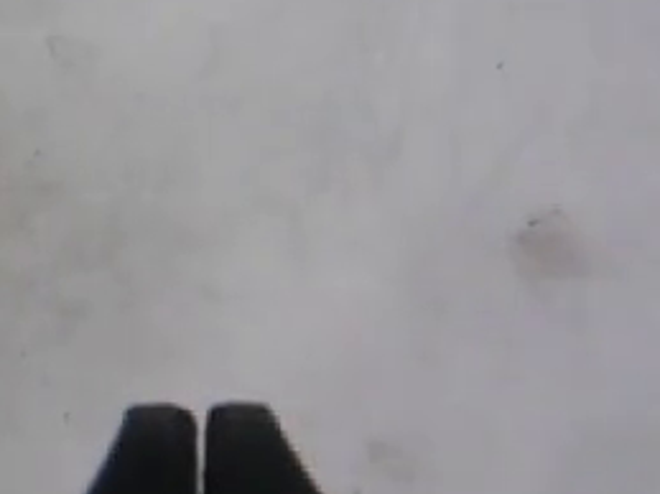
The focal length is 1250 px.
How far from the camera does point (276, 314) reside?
0.278 m

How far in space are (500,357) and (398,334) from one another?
2.2 cm

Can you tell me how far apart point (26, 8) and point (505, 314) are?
17.6 centimetres

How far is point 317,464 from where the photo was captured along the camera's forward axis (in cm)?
25.3

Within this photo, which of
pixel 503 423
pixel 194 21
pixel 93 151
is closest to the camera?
pixel 503 423

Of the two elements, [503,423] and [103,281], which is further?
[103,281]

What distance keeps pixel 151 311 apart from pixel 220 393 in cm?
2.8

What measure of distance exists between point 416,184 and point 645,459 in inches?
3.34

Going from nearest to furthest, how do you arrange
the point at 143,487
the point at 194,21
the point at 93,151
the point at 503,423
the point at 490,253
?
1. the point at 143,487
2. the point at 503,423
3. the point at 490,253
4. the point at 93,151
5. the point at 194,21

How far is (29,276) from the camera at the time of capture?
29.1 centimetres

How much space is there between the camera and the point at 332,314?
27.7 centimetres

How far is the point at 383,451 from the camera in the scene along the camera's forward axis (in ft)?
0.831

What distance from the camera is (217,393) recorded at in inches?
10.46

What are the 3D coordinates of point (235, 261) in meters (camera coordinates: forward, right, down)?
(0.290, -0.022, 0.003)

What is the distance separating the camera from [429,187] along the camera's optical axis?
29.9 centimetres

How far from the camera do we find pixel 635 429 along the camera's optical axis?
9.93 inches

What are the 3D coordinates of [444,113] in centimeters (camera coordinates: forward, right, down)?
(31.6, 2.9, -3.4)

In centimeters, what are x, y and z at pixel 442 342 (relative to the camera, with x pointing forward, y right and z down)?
(27.0, 2.3, 2.0)

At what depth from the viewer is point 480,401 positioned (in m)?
0.260

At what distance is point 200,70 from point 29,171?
0.181ft

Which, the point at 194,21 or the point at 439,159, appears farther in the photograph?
the point at 194,21

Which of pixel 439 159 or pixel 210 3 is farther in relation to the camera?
pixel 210 3

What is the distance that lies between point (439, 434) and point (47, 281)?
9.9 cm
